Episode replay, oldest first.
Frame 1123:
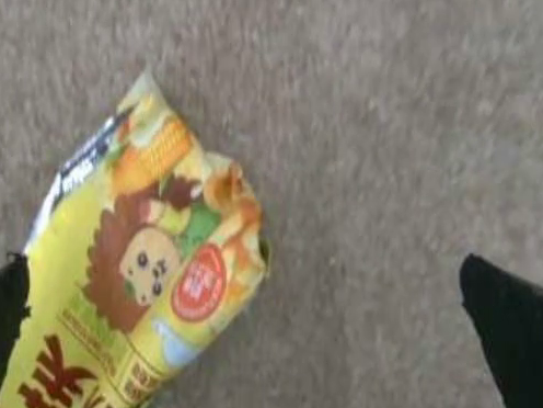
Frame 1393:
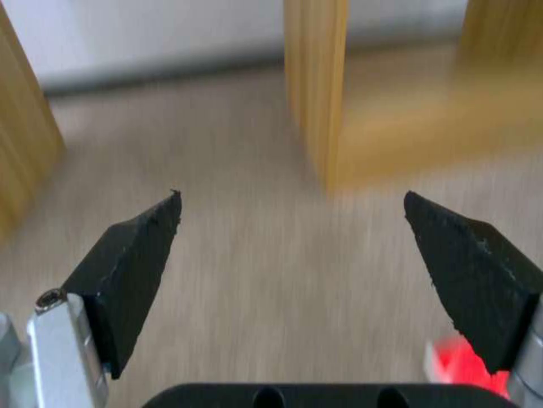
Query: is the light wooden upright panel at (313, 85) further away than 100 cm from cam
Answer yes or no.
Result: No
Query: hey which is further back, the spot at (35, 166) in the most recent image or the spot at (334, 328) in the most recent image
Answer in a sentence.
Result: The spot at (35, 166) in the most recent image is more distant.
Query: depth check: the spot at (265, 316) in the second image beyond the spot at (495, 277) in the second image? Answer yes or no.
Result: Yes
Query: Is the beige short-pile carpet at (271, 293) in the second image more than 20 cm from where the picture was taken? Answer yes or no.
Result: Yes
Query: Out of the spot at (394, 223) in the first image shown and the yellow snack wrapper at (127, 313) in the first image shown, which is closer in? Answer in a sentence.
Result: The yellow snack wrapper at (127, 313) in the first image shown is closest.
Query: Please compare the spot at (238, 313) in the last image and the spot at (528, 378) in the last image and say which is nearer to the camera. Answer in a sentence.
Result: That's the spot at (528, 378) in the last image.
